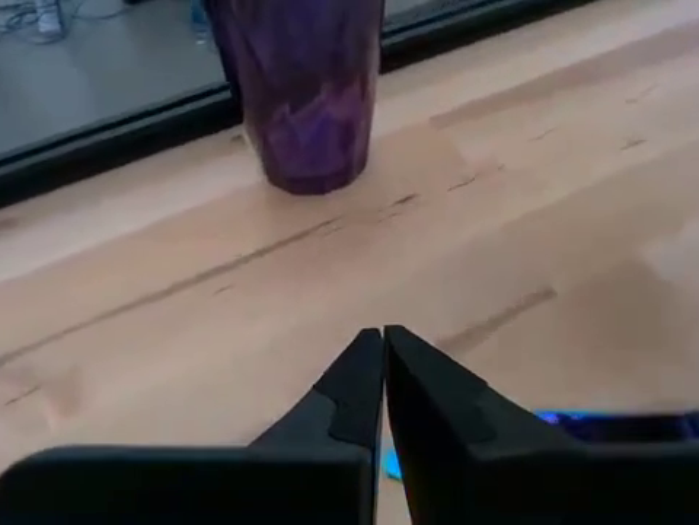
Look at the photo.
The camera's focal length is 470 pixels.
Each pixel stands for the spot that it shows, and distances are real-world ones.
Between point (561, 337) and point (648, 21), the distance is 0.272m.
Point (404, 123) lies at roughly 0.287m from the camera.
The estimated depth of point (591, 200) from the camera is 0.245m.
